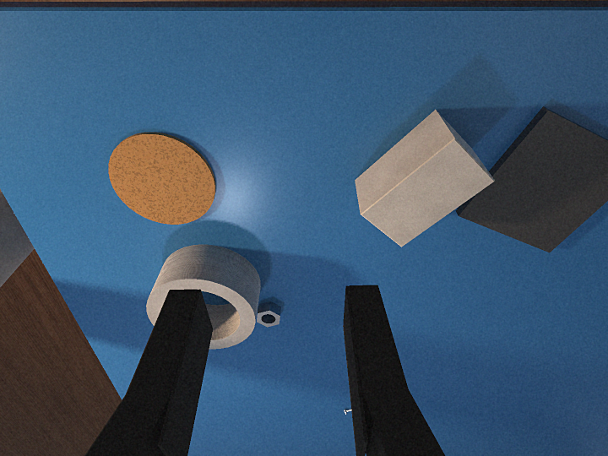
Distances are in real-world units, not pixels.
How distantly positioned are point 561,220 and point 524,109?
0.118m

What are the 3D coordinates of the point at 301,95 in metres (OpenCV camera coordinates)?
(-0.002, -0.100, 0.289)

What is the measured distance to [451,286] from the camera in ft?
1.351

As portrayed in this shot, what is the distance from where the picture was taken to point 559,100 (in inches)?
11.32

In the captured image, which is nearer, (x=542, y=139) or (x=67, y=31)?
(x=67, y=31)

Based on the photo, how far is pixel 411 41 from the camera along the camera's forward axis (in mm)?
265

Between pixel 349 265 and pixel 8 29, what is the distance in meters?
0.334

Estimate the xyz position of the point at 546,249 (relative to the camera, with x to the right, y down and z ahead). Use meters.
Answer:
(0.232, 0.021, 0.366)

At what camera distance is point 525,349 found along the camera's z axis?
47.7 cm

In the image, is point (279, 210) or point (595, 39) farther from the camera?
point (279, 210)

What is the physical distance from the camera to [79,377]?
1800 mm

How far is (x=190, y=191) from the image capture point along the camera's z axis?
33.9 cm

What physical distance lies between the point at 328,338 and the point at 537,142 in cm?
30.6

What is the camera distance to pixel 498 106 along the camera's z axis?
0.956 feet

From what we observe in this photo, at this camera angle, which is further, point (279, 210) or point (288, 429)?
point (288, 429)

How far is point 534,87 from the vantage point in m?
0.282

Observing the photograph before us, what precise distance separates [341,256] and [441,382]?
277 mm
